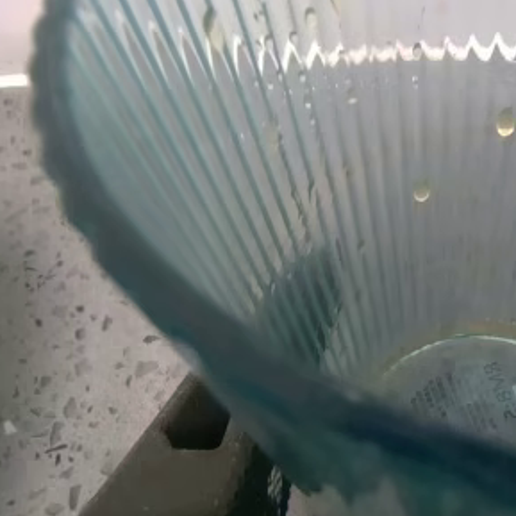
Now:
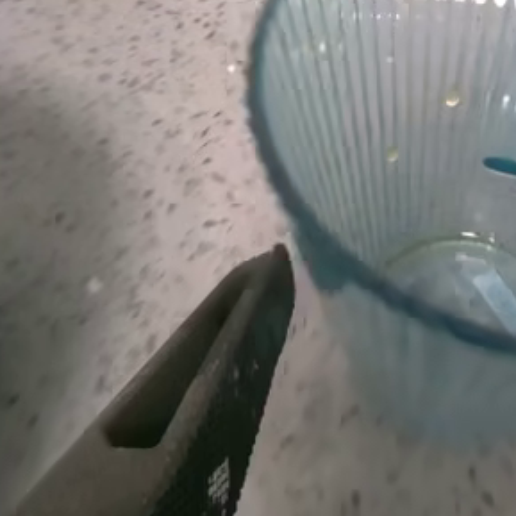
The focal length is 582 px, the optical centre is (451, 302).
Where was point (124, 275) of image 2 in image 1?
[45, 412]
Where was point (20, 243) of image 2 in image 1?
out of view
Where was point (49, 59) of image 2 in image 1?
out of view
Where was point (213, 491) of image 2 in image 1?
on the gripper
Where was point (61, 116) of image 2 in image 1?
out of view
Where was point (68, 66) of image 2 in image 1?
out of view
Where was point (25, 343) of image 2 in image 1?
out of view
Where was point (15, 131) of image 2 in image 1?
out of view
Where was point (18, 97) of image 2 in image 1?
out of view
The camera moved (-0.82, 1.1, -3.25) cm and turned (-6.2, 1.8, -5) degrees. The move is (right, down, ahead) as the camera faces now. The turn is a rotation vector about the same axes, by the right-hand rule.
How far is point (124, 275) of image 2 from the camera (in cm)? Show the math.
In image 1: (45, 412)
Lens distortion: too large to triangulate
Estimated depth ≈ 17.4 cm
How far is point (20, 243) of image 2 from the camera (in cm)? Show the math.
In image 1: out of view, so can't triangulate
Estimated depth ≈ 17.4 cm
